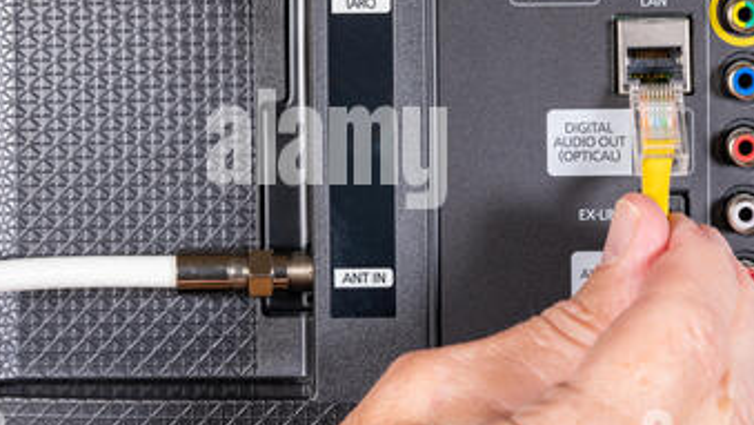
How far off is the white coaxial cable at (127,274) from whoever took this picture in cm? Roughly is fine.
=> 26
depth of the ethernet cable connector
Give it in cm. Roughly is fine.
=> 25
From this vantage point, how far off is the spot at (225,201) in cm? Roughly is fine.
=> 27
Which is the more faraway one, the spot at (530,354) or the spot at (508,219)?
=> spot at (508,219)
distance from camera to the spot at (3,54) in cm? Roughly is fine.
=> 27
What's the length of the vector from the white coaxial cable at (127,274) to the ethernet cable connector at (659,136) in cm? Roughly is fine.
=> 11
